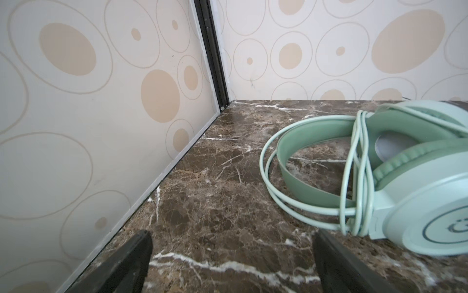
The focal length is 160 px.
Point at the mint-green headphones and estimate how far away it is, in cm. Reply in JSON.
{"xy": [407, 160], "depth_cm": 13.3}
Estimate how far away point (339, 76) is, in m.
0.407
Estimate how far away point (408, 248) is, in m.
0.143
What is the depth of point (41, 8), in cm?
19.5
